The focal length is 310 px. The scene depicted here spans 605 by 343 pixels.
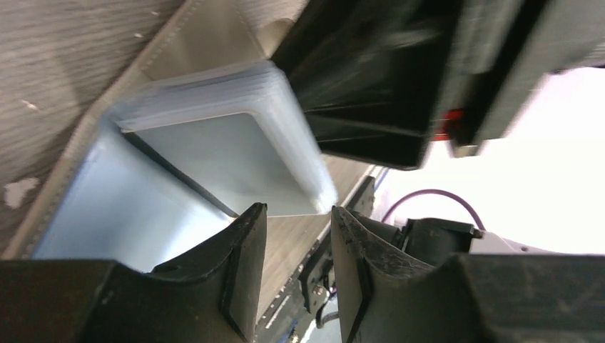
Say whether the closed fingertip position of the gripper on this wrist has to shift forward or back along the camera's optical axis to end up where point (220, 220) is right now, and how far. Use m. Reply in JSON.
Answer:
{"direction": "forward", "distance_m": 0.027}

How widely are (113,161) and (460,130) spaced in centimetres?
12.8

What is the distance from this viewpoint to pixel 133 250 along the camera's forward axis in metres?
0.133

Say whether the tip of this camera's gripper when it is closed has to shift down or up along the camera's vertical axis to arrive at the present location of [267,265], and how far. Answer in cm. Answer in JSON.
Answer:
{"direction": "down", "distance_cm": 5.7}

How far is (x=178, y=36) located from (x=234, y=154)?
6.2 cm

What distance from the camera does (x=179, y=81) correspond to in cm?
11.1

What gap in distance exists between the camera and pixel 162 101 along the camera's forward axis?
0.104 m

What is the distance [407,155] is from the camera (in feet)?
0.419

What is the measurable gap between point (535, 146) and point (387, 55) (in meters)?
0.538

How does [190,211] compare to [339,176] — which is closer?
[190,211]

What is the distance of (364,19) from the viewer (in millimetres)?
84

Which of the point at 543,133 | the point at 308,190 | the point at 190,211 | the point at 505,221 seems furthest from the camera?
the point at 505,221

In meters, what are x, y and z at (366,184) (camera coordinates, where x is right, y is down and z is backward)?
(0.089, 0.015, -0.430)

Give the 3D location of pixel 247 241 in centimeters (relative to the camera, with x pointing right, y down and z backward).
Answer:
(-1.8, 2.2, -9.9)

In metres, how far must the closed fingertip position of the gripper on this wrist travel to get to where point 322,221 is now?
0.190

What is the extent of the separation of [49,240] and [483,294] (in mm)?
131

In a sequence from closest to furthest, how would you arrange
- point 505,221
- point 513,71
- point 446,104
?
point 513,71 < point 446,104 < point 505,221

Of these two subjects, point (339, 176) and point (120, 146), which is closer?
point (120, 146)

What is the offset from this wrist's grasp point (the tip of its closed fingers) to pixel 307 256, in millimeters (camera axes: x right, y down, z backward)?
(7, 67, -169)

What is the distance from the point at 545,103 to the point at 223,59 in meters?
0.512

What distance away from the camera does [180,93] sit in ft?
0.338

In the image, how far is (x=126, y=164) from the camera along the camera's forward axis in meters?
0.115

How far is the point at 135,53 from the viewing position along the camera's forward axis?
118 millimetres

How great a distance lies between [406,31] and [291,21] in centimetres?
12.8

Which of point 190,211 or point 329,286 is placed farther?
point 329,286

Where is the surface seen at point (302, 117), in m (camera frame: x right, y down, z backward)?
(0.000, -0.021, -0.116)

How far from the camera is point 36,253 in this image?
0.104 m
